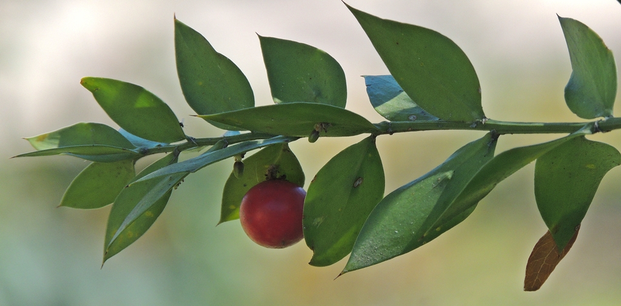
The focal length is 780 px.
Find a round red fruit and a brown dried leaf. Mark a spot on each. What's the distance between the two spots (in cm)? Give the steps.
Round red fruit: pixel (273, 213), depth ≈ 13.9 cm
Brown dried leaf: pixel (544, 260), depth ≈ 13.1 cm
Gap in the image plane ≈ 4.6 cm
Depth gap = 13.9 − 13.1 = 0.8 cm
Total distance = √(gap in the image plane² + depth gap²) = √(4.6² + 0.8²) = 4.7 cm
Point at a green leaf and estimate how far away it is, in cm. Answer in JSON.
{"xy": [296, 119], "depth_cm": 11.2}
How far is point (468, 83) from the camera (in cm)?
11.9
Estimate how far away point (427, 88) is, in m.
0.117
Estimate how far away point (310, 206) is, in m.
0.124
